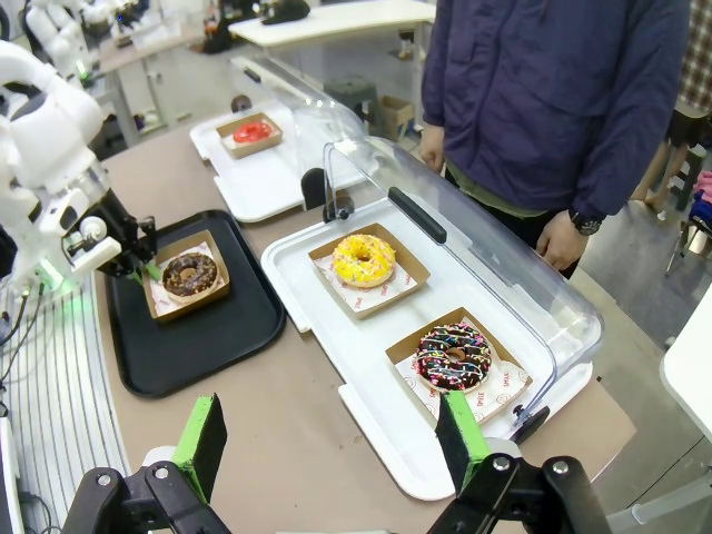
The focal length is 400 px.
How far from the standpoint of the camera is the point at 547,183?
595 mm

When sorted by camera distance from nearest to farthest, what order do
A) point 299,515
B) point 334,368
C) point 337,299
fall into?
point 299,515, point 334,368, point 337,299

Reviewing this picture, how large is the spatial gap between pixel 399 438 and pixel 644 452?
4.073 ft

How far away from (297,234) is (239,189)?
0.703ft

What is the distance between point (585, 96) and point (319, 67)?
2.14m

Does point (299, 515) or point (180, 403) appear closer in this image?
point (299, 515)

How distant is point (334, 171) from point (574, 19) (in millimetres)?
446

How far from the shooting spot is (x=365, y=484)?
1.351 ft

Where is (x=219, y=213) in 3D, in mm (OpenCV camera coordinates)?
(-262, -118, 735)

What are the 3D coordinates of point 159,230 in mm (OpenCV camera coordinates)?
(-380, -85, 711)

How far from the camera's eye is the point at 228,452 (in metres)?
0.44

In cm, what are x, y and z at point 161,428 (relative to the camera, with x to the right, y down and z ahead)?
(-25.5, 20.1, 45.8)

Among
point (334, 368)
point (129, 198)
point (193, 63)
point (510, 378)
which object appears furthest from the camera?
point (193, 63)

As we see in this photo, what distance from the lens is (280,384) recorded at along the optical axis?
50.2 cm

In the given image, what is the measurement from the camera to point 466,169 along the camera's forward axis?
708 mm

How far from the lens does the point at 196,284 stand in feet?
1.94

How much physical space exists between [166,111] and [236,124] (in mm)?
2049

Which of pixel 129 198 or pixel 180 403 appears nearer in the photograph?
pixel 180 403

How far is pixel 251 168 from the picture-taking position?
2.736 feet

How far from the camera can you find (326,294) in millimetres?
591

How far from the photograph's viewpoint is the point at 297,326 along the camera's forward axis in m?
0.54

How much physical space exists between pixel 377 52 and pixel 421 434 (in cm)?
249.0

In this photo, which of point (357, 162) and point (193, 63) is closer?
point (357, 162)
